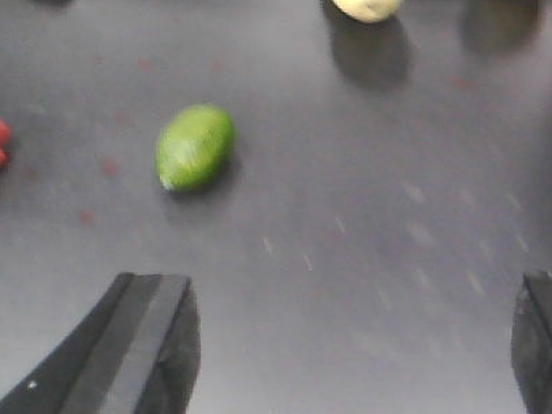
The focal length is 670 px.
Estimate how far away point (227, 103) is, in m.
0.650
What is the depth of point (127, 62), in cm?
69.1
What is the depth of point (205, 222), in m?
0.549
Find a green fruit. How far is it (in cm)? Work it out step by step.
Pixel: (196, 146)
Opposite edges: (172, 191), (215, 106)
Apparent size = √((215 − 172)² + (191 − 106)²) = 95 px
Real size ≈ 8.2 cm
Distance = focal length × real size / apparent size = 670 × 8.2 / 95 = 57.8 cm
